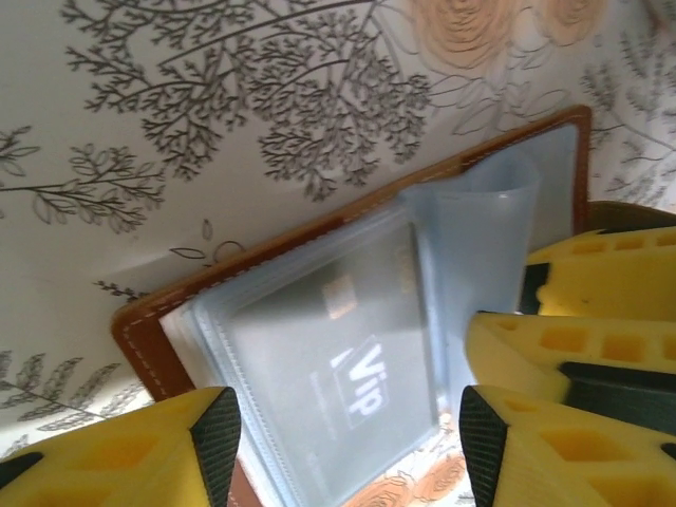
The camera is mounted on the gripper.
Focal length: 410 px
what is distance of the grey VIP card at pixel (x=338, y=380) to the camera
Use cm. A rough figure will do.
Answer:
12
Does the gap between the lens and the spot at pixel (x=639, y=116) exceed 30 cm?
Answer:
No
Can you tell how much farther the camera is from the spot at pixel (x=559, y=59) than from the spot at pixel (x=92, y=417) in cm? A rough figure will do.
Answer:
3
